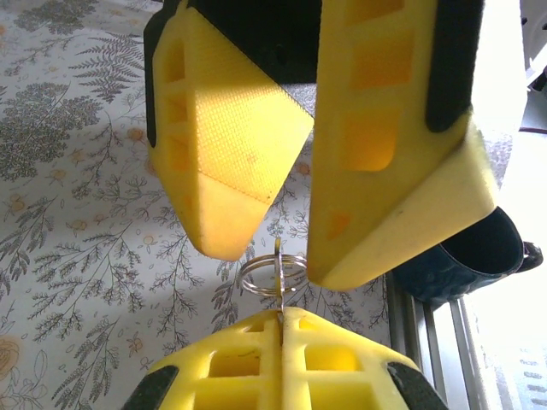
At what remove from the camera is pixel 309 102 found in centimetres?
11.9

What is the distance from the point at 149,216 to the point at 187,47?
0.913 ft

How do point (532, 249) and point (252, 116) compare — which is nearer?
point (252, 116)

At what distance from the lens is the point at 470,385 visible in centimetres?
29.2

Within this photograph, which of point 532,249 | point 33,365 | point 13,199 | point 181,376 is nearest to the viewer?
point 181,376

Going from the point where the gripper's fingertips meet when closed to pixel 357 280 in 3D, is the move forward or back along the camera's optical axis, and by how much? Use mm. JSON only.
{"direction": "back", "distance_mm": 26}

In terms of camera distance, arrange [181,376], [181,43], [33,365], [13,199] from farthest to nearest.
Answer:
1. [13,199]
2. [33,365]
3. [181,43]
4. [181,376]

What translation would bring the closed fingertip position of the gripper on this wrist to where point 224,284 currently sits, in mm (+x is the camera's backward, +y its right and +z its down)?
(-215, -50, 38)

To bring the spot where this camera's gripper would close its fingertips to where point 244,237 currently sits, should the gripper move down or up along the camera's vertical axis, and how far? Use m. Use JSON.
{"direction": "up", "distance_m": 0.025}

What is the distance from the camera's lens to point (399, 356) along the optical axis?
65 millimetres

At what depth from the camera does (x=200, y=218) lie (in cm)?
8.5

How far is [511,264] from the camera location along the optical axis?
10.89 inches

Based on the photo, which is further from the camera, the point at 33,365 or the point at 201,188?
the point at 33,365

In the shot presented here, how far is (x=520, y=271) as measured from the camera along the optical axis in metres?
0.307

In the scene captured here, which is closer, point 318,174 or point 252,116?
point 318,174

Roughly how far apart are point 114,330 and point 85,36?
43.2cm

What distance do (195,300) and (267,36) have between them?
248 millimetres

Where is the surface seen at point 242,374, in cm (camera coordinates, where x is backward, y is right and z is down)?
(-7.3, -0.8, 3.7)

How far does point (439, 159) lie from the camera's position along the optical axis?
0.154 ft

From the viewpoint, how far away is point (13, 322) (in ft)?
0.861

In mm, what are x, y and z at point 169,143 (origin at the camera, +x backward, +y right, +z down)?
(-91, -29, -17)

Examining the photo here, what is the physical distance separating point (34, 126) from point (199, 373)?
42.3 cm

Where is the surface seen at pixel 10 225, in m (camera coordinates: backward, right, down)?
(-0.306, -0.247, 0.018)

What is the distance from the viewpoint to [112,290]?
28.8 centimetres

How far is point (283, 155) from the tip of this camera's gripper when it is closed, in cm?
5.3

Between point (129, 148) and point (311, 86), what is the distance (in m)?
0.317

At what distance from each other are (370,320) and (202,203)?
273 mm
